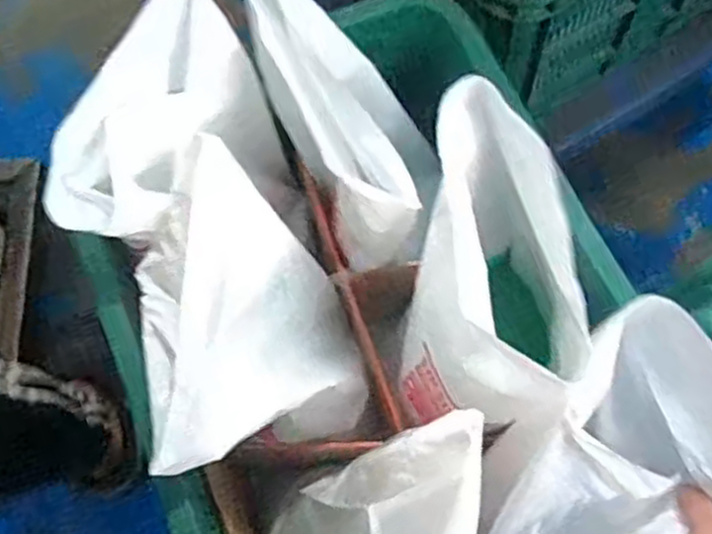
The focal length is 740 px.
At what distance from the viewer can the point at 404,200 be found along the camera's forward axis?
52.2 centimetres

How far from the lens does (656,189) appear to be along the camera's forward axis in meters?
1.252

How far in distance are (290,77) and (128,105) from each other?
0.124m

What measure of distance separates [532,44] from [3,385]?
2.116 ft

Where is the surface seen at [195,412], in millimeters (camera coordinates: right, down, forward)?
(-104, 94, 482)

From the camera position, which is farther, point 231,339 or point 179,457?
point 231,339

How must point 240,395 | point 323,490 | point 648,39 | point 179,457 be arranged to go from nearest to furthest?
1. point 179,457
2. point 240,395
3. point 323,490
4. point 648,39

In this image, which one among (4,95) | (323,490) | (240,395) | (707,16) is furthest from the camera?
(4,95)

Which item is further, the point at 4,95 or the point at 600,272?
the point at 4,95

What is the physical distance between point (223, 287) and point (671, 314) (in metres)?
0.301

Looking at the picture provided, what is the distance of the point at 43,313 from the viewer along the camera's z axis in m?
1.090

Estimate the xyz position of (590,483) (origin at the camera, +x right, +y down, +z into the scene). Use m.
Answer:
(0.162, 0.149, 0.514)

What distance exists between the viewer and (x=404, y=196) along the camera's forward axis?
1.707 ft

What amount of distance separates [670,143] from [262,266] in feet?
3.045

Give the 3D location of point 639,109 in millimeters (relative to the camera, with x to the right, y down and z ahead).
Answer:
(460, -256, 1210)

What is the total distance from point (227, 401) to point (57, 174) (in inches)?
7.91

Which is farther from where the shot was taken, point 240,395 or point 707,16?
point 707,16

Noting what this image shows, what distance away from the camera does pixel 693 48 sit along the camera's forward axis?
3.842 feet

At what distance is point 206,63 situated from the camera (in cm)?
57.6

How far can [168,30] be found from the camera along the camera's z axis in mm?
557

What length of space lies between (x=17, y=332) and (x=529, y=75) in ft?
2.564

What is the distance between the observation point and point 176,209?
1.693ft

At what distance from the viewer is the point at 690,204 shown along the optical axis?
48.86 inches
